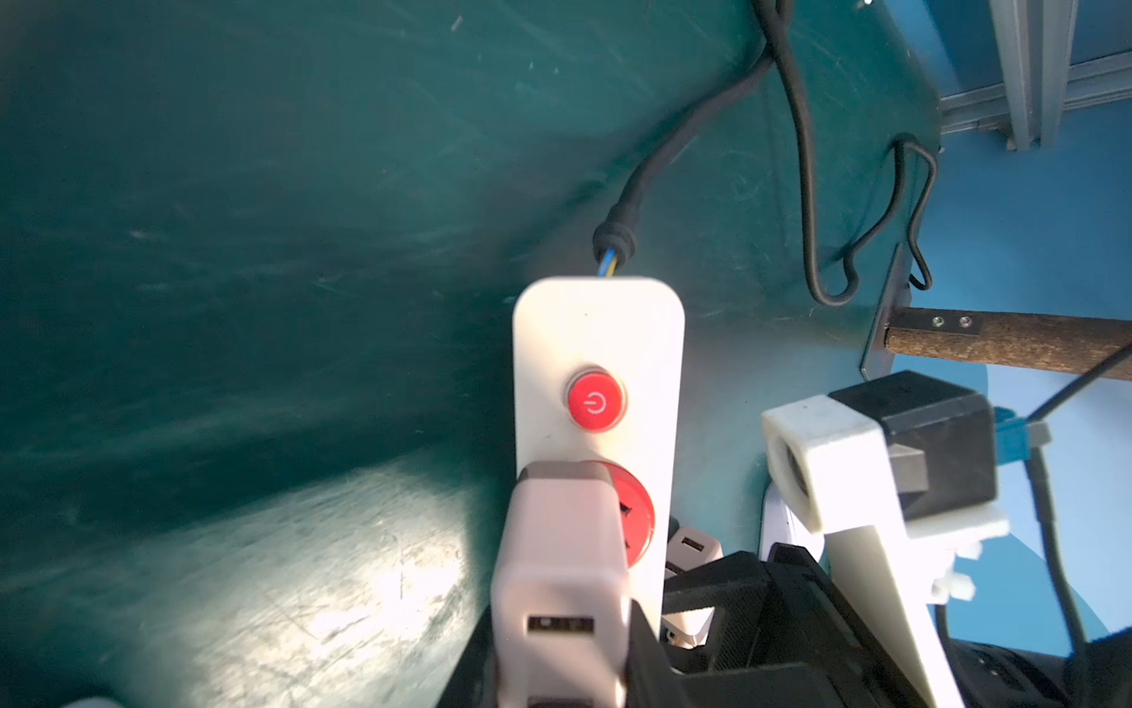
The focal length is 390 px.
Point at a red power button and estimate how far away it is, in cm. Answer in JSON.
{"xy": [595, 396], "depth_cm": 9.6}
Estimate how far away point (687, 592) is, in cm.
17.8
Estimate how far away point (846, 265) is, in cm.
31.9
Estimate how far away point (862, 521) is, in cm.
10.8
